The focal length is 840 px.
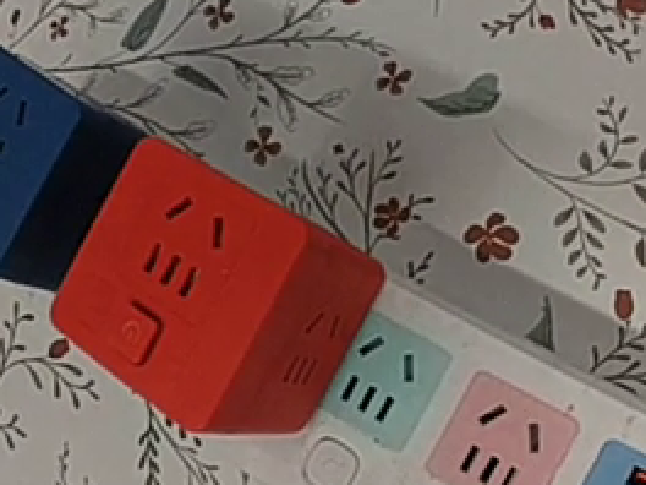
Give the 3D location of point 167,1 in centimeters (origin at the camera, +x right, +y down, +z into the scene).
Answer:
(-6.7, -10.0, 33.8)

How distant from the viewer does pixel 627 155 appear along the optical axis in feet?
0.832

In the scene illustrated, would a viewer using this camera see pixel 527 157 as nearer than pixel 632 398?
No

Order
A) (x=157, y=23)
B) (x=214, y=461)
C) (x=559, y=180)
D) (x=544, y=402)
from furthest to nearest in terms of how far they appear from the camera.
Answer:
(x=157, y=23), (x=214, y=461), (x=559, y=180), (x=544, y=402)

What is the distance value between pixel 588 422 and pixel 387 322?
0.214ft

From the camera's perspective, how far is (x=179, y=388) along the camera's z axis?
19.9 centimetres

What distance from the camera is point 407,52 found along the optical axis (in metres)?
0.290

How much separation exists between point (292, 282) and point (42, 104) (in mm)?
99

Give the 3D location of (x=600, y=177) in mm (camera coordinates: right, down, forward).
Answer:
(89, -20, 256)

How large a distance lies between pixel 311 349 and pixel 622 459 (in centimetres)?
8.9

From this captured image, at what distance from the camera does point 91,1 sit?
0.356m

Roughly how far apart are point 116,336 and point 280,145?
12.0cm

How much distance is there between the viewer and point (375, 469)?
239 millimetres

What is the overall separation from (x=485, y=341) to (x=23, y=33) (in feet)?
0.869

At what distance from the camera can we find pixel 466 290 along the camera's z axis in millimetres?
268

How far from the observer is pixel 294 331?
0.688 ft

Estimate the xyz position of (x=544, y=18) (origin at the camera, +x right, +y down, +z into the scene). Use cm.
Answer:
(7.6, -7.6, 27.2)

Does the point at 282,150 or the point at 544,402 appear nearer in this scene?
the point at 544,402

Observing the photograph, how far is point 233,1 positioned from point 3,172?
0.426ft

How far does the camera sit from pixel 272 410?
0.729ft

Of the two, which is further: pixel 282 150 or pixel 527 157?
pixel 282 150

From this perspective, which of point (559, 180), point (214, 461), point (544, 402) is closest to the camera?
point (544, 402)

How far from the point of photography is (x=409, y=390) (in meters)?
0.239
